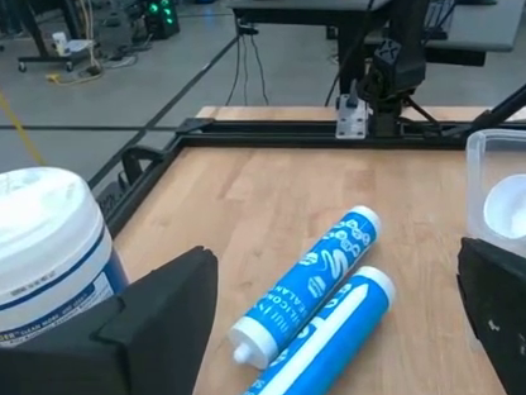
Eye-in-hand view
the tubes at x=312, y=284 from gripper fingertips = 30.0 centimeters
